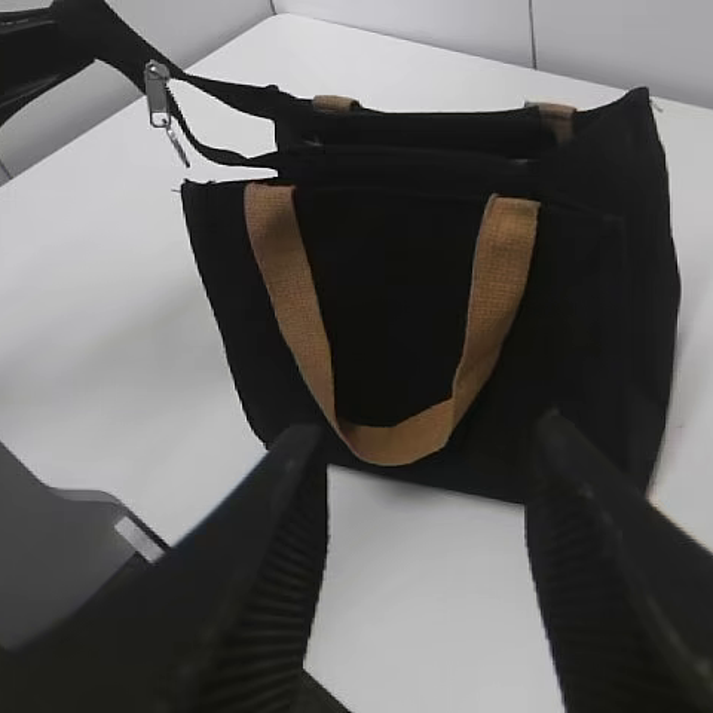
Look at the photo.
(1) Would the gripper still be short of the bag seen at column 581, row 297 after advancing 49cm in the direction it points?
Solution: no
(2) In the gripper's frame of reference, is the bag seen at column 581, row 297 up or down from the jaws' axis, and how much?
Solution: down 5.6cm
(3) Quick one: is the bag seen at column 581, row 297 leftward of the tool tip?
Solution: no
